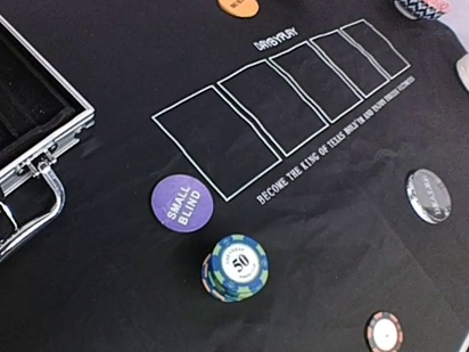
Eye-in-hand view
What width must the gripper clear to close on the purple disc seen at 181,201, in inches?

1.8 inches.

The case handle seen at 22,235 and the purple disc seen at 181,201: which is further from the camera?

The purple disc.

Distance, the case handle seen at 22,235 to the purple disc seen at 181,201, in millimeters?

119 millimeters.

